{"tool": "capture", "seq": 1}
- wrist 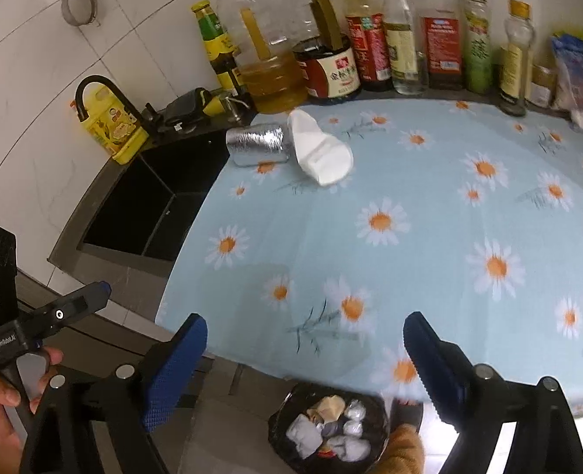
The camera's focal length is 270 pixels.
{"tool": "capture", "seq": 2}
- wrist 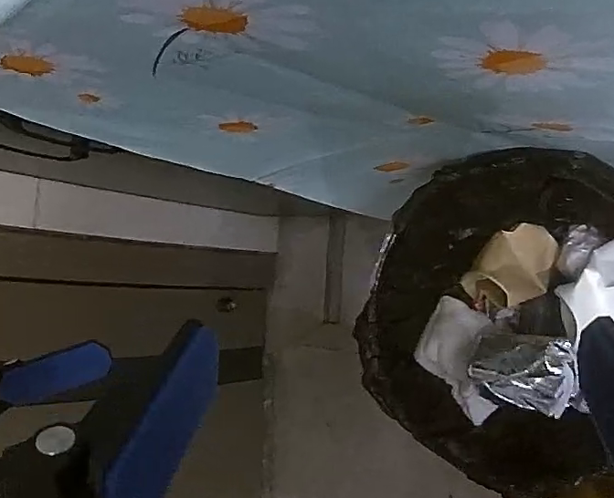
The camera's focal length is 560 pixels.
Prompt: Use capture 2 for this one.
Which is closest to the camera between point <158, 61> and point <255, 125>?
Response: That's point <158, 61>.

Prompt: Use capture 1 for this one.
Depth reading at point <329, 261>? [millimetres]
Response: That's 270mm.

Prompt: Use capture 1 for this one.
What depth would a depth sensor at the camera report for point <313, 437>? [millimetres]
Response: About 481mm.

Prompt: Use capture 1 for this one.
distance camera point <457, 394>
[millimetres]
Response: 60mm.

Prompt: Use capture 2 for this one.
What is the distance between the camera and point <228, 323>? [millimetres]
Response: Depth: 1133mm.

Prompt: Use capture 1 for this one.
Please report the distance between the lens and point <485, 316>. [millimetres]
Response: The camera is 184mm from point <485, 316>.

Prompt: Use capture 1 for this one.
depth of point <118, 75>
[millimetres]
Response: Depth: 574mm.

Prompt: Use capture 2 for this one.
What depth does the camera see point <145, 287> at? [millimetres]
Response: About 968mm from the camera.

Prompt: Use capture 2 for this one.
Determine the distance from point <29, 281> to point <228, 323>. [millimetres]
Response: 444mm or so.

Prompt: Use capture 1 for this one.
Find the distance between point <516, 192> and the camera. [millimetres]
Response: It's 229mm away.

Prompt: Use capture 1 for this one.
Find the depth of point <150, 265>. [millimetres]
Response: Depth: 367mm.

